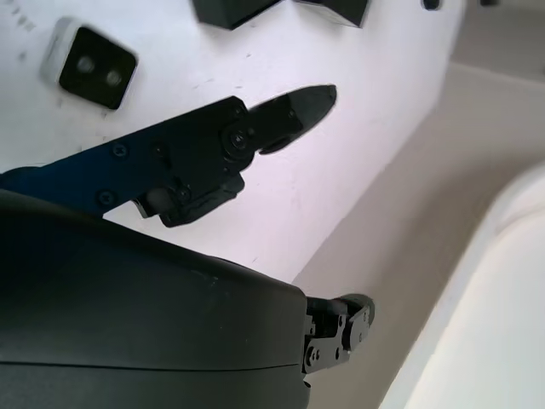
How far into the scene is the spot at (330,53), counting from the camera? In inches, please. Roughly 16.3 in.
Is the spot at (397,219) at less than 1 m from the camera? yes
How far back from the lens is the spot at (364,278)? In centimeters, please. 72.7 cm, roughly.
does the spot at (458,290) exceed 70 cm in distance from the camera no
